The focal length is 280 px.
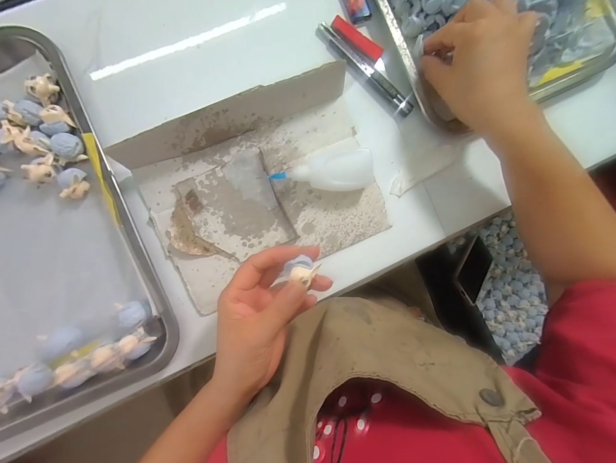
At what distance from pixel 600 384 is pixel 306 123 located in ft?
1.051

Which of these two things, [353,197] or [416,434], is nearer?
[416,434]

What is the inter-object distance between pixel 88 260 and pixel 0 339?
0.356 ft

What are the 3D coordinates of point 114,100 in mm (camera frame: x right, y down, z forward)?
(-206, -139, 298)

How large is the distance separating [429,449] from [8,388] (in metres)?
0.372

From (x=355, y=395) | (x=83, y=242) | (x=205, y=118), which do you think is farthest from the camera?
(x=83, y=242)

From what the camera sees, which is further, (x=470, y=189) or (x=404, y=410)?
(x=470, y=189)

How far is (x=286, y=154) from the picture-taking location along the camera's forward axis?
303mm

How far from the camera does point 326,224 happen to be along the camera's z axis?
0.308 meters

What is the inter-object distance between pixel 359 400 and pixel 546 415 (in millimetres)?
121

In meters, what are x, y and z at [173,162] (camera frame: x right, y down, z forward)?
(-0.139, -0.071, 0.289)

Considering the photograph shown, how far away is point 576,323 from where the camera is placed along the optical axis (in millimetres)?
234

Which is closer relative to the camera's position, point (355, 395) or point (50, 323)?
point (355, 395)

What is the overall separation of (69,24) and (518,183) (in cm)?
47.2

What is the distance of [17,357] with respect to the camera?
27.3 centimetres

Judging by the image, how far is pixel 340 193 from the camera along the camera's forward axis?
12.05 inches

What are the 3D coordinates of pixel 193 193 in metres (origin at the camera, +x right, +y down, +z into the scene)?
(-0.119, -0.039, 0.289)

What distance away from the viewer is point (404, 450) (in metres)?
0.186

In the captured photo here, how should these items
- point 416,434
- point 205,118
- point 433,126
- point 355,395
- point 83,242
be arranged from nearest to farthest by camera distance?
1. point 416,434
2. point 355,395
3. point 205,118
4. point 83,242
5. point 433,126

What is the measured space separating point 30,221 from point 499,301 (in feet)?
2.856

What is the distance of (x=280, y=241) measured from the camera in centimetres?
29.7

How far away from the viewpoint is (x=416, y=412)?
0.656ft

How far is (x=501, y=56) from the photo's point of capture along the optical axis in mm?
235
